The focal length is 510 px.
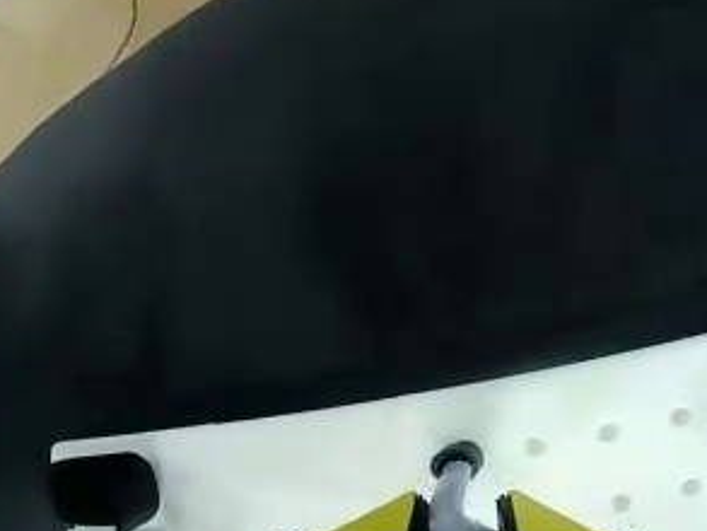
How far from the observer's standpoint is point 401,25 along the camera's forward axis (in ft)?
0.558

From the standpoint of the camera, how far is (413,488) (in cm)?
13.2

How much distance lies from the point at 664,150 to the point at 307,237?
11.4 cm

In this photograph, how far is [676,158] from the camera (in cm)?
12.2

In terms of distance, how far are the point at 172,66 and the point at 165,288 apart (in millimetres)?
107

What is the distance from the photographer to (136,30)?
1570 mm

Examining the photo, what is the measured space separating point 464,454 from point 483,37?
5.14 inches

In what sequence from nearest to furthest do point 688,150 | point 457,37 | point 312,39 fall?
1. point 688,150
2. point 457,37
3. point 312,39

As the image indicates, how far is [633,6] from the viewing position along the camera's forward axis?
13.5 centimetres

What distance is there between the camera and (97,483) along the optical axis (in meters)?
0.157

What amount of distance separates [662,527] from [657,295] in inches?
2.50

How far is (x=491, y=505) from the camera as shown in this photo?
122 millimetres

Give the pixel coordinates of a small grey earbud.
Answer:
[459, 527]

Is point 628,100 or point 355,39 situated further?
point 355,39

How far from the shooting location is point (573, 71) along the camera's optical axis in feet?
0.460

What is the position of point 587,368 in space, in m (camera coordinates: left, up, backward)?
(-0.059, -0.026, -0.118)

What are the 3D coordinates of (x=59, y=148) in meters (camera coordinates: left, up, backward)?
(0.175, 0.070, -0.257)

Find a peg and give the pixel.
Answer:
(457, 467)

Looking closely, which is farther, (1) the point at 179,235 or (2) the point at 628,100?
(1) the point at 179,235
